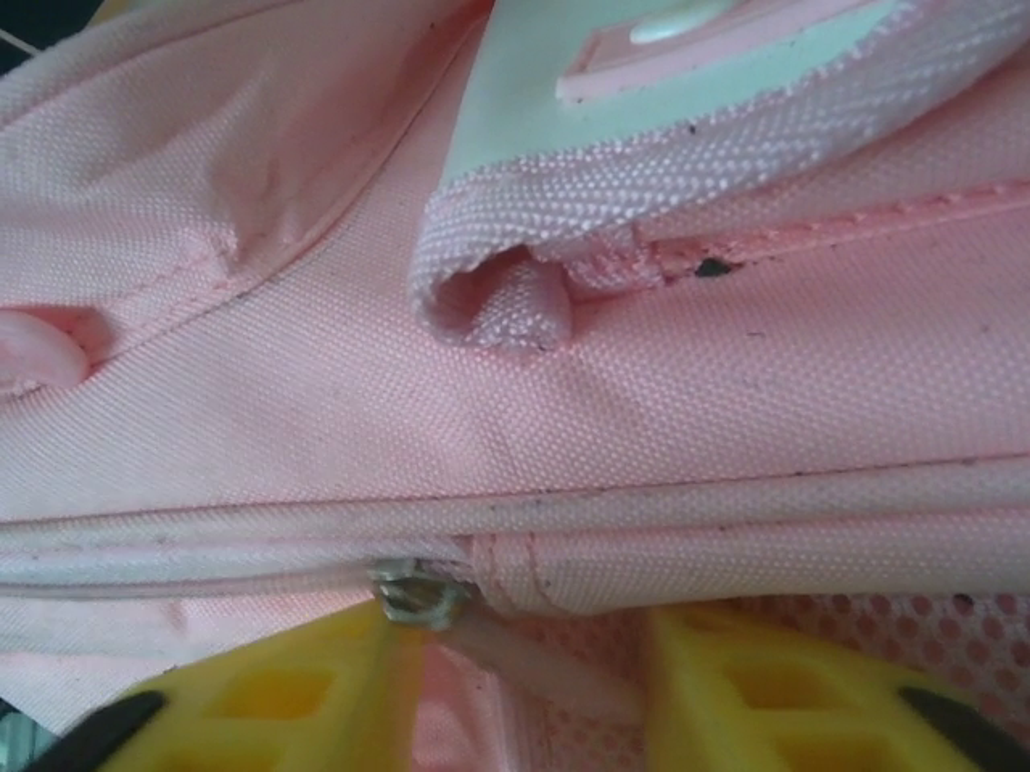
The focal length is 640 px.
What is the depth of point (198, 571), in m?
0.094
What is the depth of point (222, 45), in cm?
8.6
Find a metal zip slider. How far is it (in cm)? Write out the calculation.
Location: (416, 595)
Edge pixels: (370, 572), (642, 715)
Size in pixels = √((642 - 370)² + (715 - 572)²) = 307 px
Physical size ≈ 4.2 cm
Depth = focal length · physical size / size in pixels = 640 · 4.2 / 307 = 8.8 cm
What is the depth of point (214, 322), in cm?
9.5
